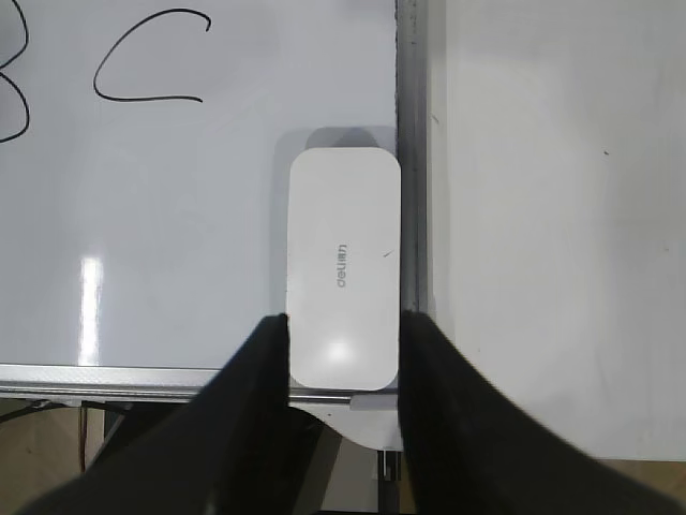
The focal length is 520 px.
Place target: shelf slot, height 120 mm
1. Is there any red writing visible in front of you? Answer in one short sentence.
No, the only writing you can see is black.
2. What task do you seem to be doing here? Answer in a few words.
Handling a whiteboard eraser
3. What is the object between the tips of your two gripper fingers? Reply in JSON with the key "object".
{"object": "white eraser"}
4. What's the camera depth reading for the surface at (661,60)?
30.8 cm.
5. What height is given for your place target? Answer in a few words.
120 mm
